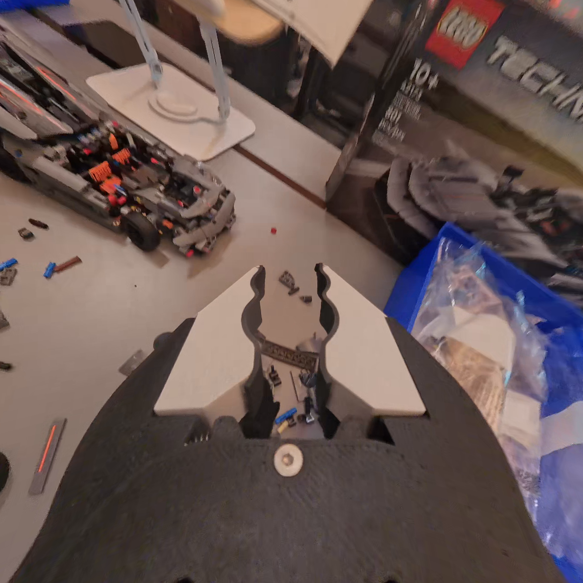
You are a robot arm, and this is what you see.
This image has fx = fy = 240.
What's the camera depth reading for the spot at pixel column 111, row 388? Approximately 21.7 cm.
What distance separates the spot at pixel column 524, row 61 from the camera? 19.6 cm or so.
Now determine: the spot at pixel column 465, row 312 or the spot at pixel column 444, row 406, which is farther from the camera? The spot at pixel column 465, row 312.
Depth reading at the spot at pixel column 87, row 357? About 22.2 cm.
Next: depth of the spot at pixel column 432, row 268 minus depth of the spot at pixel column 246, row 394. About 18.4 cm.
